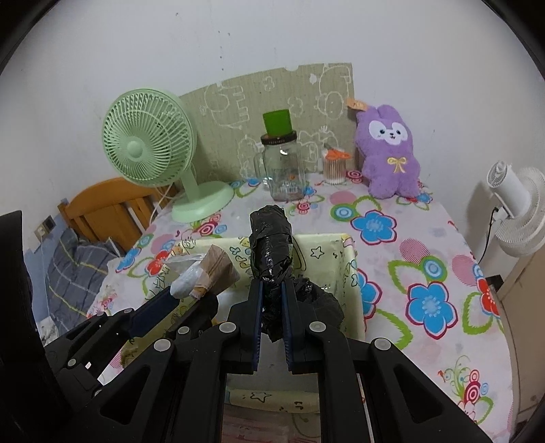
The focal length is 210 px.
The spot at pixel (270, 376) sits 183 millimeters from the camera.
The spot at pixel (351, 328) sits 132 millimeters from the camera.
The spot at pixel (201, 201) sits 481 millimeters from the camera.
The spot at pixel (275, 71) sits 379 millimeters from the camera.
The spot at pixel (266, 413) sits 143 millimeters from the camera.
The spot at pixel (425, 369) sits 142 millimeters from the camera.
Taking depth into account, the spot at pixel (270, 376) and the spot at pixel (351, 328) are 112 millimeters apart.
